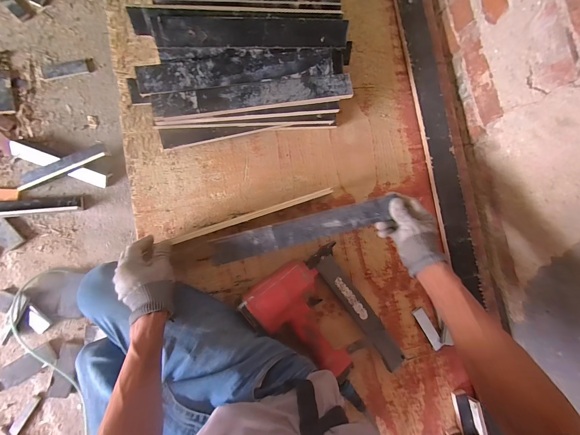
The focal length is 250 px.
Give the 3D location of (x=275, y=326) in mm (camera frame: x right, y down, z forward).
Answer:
(-28, 211, 493)

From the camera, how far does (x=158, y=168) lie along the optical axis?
546 millimetres

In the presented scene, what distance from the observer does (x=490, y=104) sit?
0.611m

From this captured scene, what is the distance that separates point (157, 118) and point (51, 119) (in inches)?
42.38

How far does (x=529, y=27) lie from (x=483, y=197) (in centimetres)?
37.0

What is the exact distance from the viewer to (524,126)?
546 millimetres

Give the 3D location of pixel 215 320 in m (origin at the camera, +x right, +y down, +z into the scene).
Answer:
(-0.138, 0.191, 0.471)

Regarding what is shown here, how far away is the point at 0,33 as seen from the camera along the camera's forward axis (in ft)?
3.785

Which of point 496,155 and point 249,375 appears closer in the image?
point 249,375

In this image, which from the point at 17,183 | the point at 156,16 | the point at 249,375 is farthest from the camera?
the point at 17,183

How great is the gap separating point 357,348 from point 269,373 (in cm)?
21.4

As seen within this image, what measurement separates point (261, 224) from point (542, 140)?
1.989 feet

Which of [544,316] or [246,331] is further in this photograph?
[544,316]

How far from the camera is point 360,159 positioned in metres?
0.610

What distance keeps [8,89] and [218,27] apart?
1.288 m

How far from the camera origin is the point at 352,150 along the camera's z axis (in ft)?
1.999

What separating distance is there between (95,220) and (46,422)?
0.840m

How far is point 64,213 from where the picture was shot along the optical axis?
1105 millimetres

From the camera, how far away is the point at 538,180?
0.536 metres

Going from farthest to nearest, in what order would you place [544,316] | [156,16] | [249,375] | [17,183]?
[17,183]
[544,316]
[156,16]
[249,375]

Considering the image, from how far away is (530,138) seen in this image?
539 millimetres

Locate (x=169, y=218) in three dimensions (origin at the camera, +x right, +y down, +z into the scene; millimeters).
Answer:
(-257, 3, 541)

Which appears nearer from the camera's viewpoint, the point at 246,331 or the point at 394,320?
the point at 246,331
